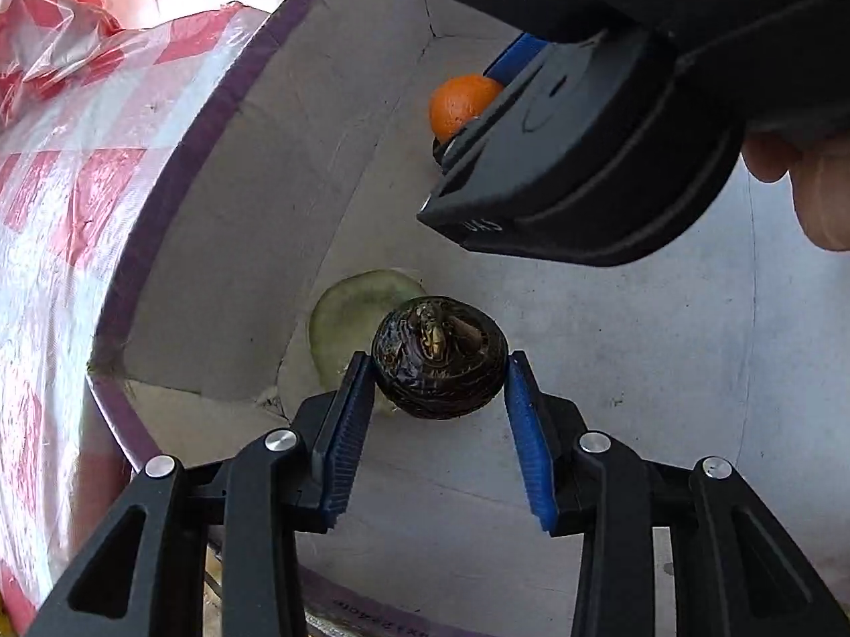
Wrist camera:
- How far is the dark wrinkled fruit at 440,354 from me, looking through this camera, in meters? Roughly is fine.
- About 0.11 m.
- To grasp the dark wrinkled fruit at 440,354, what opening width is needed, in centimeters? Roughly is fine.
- About 4 cm.
